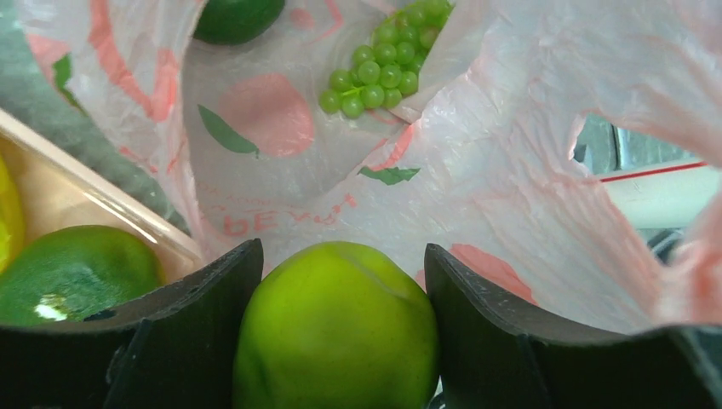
> How far apart are the spot at pixel (356, 32) and the spot at pixel (284, 227) in real space, point to point in inches? Reply in plain English.
Estimated: 7.1 inches.
> Find a green fruit and give the pixel.
(337, 336)
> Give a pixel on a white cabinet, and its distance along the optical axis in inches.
I'd need a view that shows the white cabinet, and this one doesn't.
